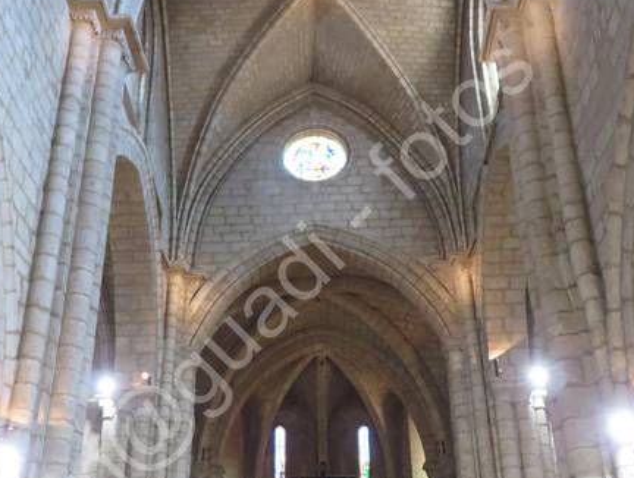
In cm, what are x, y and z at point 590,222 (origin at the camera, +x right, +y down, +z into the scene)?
(237, -14, 715)

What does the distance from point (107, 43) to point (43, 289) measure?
3321 millimetres

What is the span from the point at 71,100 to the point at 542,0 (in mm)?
4983

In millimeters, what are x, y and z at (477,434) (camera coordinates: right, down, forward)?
(2627, 3207, 13140)

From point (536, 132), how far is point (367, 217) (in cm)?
785

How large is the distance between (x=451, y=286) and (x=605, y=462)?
8.74m

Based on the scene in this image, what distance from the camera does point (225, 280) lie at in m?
15.2

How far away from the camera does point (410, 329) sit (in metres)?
18.5

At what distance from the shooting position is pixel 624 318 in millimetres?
6456

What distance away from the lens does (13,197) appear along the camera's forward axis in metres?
7.04

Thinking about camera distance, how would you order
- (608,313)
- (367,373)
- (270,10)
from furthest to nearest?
(367,373)
(270,10)
(608,313)

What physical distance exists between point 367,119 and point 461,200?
274 cm

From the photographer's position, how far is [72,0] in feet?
29.4

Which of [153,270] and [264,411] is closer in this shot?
[153,270]

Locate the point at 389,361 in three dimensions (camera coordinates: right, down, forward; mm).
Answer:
(1754, 2971, 19518)

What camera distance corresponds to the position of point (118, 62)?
30.6ft

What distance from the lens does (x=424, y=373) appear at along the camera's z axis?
723 inches

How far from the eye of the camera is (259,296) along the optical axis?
18.0 meters

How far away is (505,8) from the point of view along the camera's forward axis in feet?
29.4

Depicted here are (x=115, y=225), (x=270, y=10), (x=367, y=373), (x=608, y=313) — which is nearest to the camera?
(x=608, y=313)

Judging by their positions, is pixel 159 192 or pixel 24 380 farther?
pixel 159 192

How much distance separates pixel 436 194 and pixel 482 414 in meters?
4.46

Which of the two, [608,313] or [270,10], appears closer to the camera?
[608,313]
